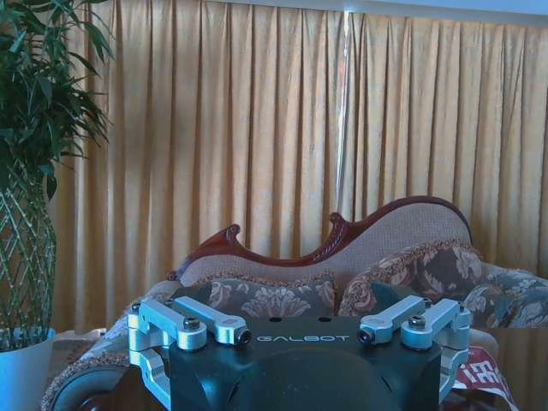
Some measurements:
**What's the camera's distance to pixel <217, 38>?
(a) 2.29 metres
(b) 3.73 metres**
a

**Which is further into the scene, pixel <408, 258> or pixel <438, 110>?
(a) pixel <408, 258>
(b) pixel <438, 110>**
b

**How far are pixel <210, 139> and pixel <30, 352> from each other?
(a) 0.73 metres
(b) 1.55 metres**
b

